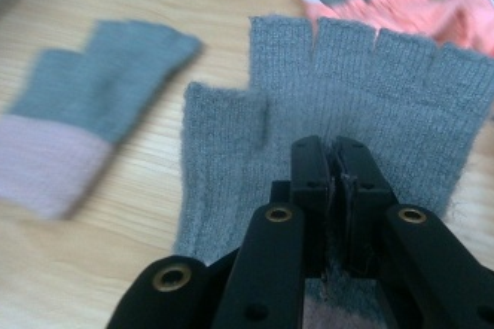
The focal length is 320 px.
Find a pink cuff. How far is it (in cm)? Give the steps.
Position in the image: (43, 157)
Opposite edges: (22, 204), (54, 122)
Span in pixels = sqrt((54 - 22)^2 + (204 - 122)^2) = 88 px
Physical span: about 5.2 cm
Depth = focal length * physical span / span in pixels = 320 * 5.2 / 88 = 18.9 cm
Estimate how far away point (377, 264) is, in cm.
7.6
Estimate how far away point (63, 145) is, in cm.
18.7
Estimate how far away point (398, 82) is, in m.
0.108
